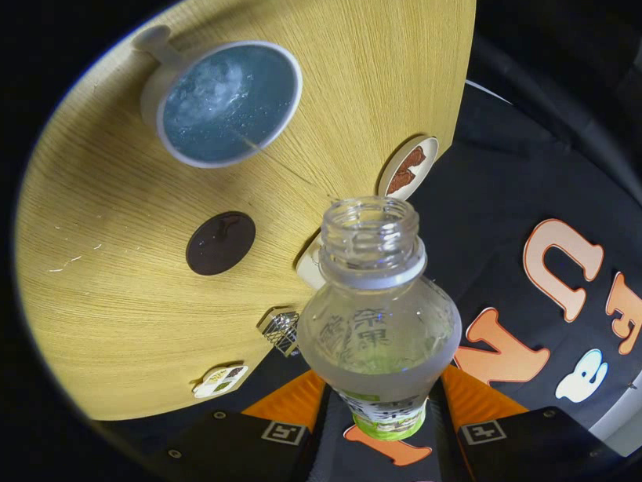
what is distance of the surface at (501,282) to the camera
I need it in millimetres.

545 mm

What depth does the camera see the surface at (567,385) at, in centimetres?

36.7 cm

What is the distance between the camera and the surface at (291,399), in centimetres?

9.4 cm

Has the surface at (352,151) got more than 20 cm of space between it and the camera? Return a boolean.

true

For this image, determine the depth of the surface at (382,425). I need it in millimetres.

111 mm

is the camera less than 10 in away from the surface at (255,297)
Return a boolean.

false

